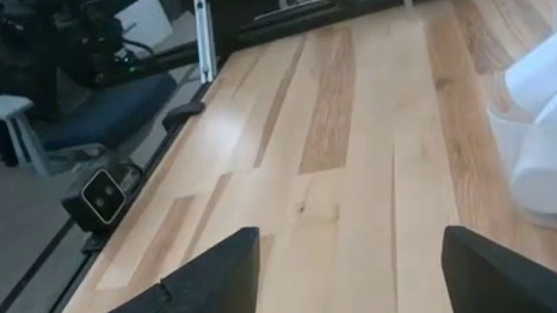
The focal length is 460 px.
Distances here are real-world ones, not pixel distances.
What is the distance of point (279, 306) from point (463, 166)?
175 millimetres

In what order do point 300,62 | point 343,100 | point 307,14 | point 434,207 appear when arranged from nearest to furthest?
1. point 434,207
2. point 343,100
3. point 300,62
4. point 307,14

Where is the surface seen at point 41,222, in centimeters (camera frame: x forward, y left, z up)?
(251.9, 126.9, -35.6)

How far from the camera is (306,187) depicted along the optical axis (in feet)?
1.301

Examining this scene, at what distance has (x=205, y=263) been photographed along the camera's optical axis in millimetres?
84

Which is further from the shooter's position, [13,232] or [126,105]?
[13,232]

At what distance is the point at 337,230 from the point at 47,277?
2072 mm

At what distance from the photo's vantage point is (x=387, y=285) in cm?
27.9

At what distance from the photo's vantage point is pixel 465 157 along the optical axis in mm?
351

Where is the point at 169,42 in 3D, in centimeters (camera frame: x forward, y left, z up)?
(87.1, 20.3, 21.2)

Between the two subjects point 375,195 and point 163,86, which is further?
point 163,86

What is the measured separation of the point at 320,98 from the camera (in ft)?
1.747

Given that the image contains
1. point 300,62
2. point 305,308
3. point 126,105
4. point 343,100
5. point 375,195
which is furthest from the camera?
point 126,105

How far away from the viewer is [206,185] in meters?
0.461

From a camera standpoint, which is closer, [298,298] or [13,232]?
[298,298]

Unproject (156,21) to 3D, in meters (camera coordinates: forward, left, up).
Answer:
(3.222, 0.836, 0.929)

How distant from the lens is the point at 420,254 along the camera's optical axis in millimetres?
290

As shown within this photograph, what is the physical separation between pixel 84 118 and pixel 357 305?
1.679 metres

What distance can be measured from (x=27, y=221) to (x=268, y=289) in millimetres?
2681

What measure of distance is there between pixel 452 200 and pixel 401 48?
30.1 cm

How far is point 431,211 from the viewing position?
1.041ft

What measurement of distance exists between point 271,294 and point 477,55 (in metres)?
0.347

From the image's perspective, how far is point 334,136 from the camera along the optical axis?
44.9cm
